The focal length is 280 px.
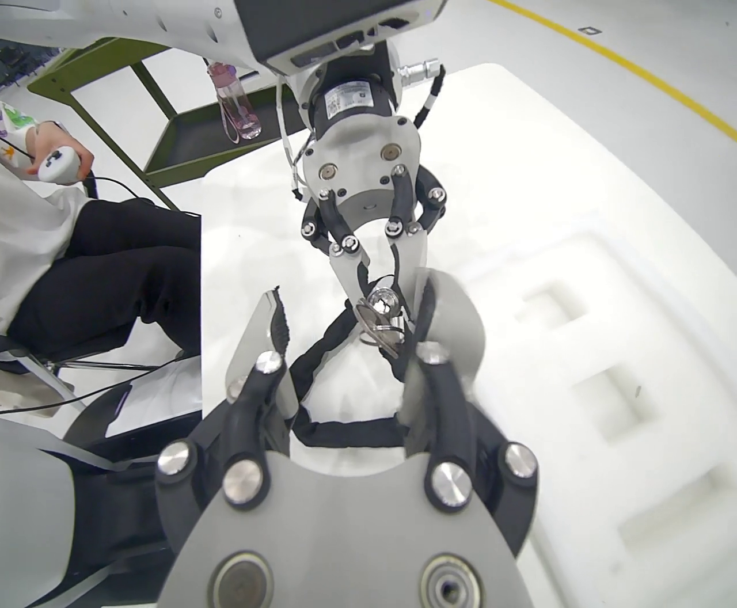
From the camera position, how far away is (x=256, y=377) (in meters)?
0.089

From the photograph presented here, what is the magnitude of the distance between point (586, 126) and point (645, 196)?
52.37 inches

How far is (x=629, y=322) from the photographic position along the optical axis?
0.224m

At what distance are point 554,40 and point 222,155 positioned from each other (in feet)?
7.289

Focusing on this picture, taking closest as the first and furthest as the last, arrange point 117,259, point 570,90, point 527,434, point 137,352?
point 527,434, point 117,259, point 137,352, point 570,90

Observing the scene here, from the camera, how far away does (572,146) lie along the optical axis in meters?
0.355

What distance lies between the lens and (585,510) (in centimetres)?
17.8

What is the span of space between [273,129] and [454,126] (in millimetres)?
642

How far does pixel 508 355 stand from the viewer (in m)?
0.233

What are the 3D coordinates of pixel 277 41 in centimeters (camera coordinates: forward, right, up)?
(8.3, -2.6, 8.1)

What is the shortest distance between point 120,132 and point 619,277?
3.006 metres

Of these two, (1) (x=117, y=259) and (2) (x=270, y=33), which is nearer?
(2) (x=270, y=33)

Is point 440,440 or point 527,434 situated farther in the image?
point 527,434

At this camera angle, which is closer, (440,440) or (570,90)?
(440,440)

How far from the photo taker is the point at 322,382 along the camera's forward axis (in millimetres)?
296

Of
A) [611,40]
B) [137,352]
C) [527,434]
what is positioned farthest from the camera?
[611,40]

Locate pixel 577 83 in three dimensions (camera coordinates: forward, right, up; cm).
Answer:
(134.0, 118.3, 114.7)

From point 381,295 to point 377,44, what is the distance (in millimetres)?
145

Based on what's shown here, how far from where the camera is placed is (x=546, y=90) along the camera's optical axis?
1350mm

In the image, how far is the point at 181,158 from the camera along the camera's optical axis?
0.842m

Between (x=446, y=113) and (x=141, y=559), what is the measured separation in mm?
968

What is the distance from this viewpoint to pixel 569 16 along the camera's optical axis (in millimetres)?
1691

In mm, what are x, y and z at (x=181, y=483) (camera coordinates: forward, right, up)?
(64, -42, -45)
